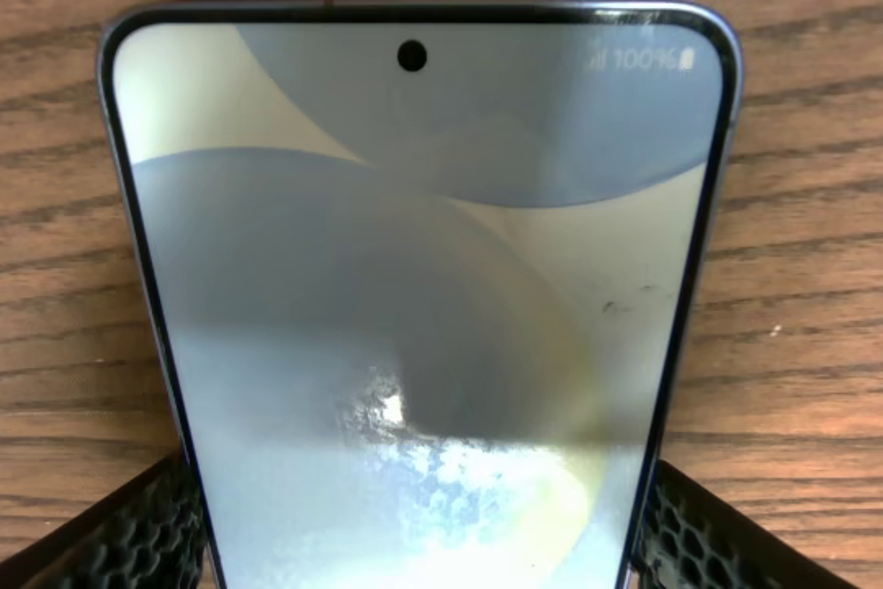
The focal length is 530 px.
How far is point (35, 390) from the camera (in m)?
0.090
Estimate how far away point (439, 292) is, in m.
0.078
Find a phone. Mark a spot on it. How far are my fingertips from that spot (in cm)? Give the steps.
Where the fingertips would meet: pixel (426, 483), depth ≈ 9.5 cm
Phone: pixel (421, 174), depth ≈ 7.1 cm
Ahead = object depth - fingertip depth = 7.1 - 9.5 = -2.4 cm
Right of the fingertips ≈ 0.0 cm
Down from the fingertips ≈ -5.0 cm
Straight-line distance = √(ahead² + right² + down²) = √((-2.4)² + 0.0² + (-5.0)²) = 5.5 cm
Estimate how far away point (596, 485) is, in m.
0.091
